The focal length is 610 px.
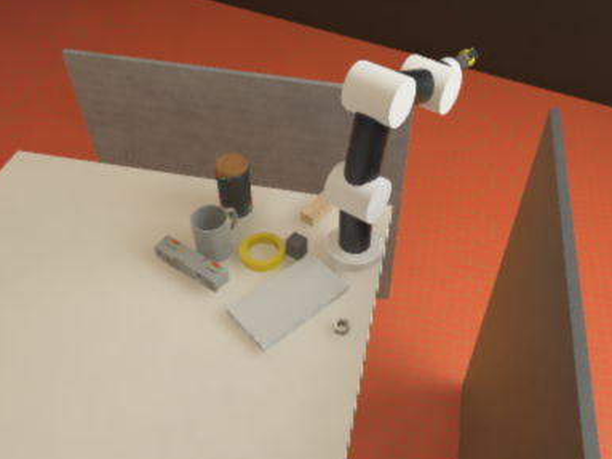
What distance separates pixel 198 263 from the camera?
138.0cm

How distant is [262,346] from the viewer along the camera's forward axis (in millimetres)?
1245

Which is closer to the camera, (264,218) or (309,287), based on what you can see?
(309,287)

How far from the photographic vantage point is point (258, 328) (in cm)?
127.5

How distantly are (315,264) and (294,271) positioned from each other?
0.165 ft

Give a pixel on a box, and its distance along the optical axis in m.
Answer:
(192, 263), 1.381 m

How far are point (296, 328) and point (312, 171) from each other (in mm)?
788

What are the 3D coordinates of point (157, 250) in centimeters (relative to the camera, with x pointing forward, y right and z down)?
(141.6, -33.9, 4.7)

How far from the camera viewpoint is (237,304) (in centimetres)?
131.9

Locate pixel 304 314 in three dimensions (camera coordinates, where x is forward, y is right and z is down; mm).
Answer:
(1297, -3, 179)

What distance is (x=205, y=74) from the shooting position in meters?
1.800

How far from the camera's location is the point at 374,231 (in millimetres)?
1443

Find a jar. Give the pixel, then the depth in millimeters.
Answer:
[234,184], 1441 millimeters

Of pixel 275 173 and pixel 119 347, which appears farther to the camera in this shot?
pixel 275 173

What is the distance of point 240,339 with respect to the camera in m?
1.282

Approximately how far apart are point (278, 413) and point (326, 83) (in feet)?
3.150

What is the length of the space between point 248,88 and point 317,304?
779 millimetres

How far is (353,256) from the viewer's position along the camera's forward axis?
1.388 meters
